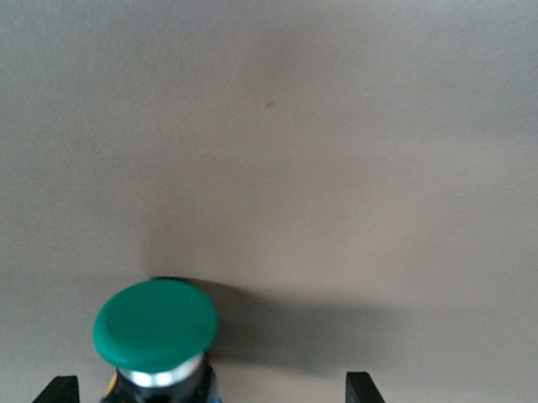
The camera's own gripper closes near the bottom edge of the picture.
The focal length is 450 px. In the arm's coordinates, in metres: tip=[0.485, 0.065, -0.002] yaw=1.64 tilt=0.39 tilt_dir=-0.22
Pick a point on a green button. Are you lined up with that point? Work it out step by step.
Green button: at (158, 324)
Where the gripper would land: (215, 384)
Gap right in the picture ≈ -0.015 m
Gap up in the picture ≈ 0.036 m
Picture right, in the arm's axes = (cos(yaw), sin(yaw)) = (cos(1.64), sin(1.64)) = (-0.069, 0.998)
Picture up, in the arm's axes = (-sin(yaw), cos(yaw)) = (-0.998, -0.069)
Move = gap right · picture right + gap up · picture up = -0.015 · (-0.069, 0.998) + 0.036 · (-0.998, -0.069) = (-0.035, -0.017) m
Goal = tip + move = (0.485, 0.065) + (-0.035, -0.017) = (0.450, 0.048) m
Length of the move = √((-0.035)² + (-0.017)²) = 0.039 m
Lined up (within 0.02 m)? 0.039 ≥ 0.02, so no
